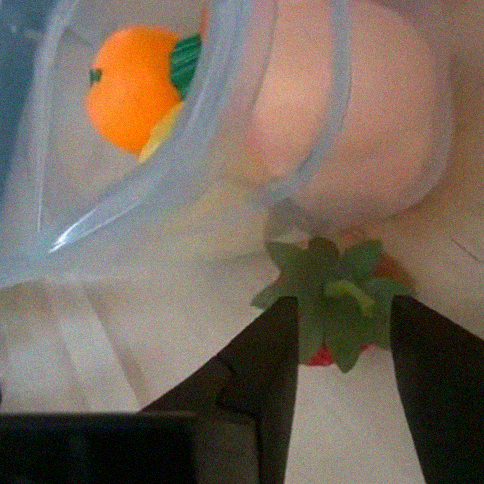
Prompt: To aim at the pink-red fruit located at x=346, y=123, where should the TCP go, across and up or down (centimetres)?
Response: Slide 0.3 centimeters left and 4.3 centimeters up.

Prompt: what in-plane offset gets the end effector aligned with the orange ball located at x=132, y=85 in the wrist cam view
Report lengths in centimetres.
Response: 7.5 centimeters left and 4.6 centimeters up to line up with the orange ball located at x=132, y=85.

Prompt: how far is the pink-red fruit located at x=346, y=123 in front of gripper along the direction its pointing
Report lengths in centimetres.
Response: Still 0.5 centimeters.

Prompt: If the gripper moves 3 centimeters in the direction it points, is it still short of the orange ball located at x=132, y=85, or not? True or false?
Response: true

